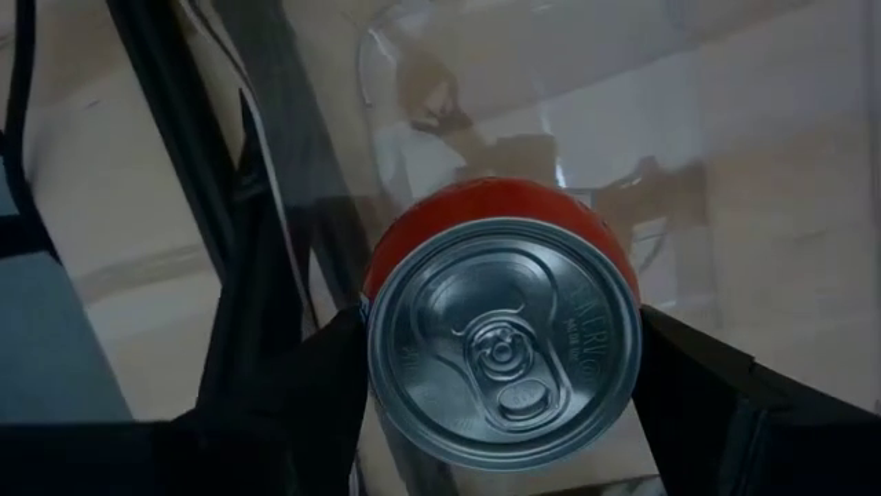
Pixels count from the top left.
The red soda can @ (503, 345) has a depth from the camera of 9 cm.
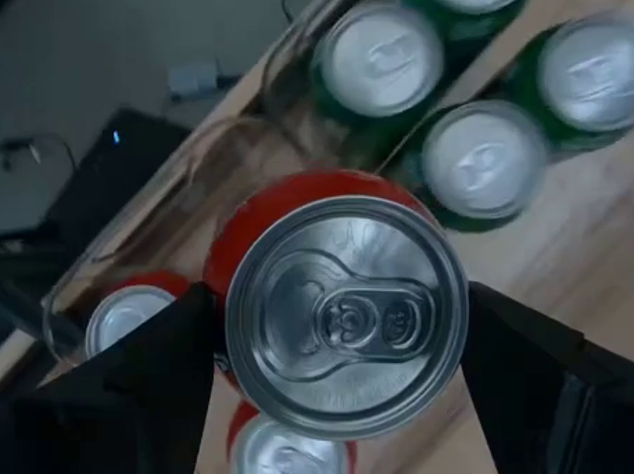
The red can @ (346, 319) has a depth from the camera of 10 cm.
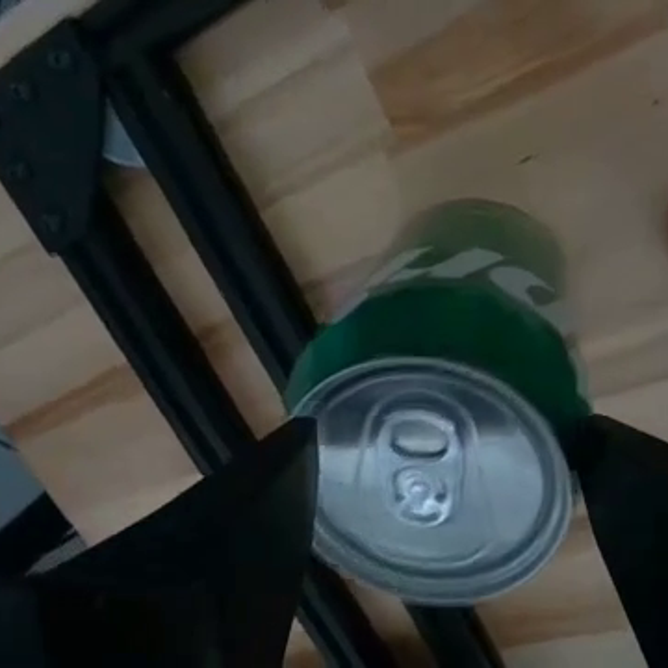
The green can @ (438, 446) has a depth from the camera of 11 cm.
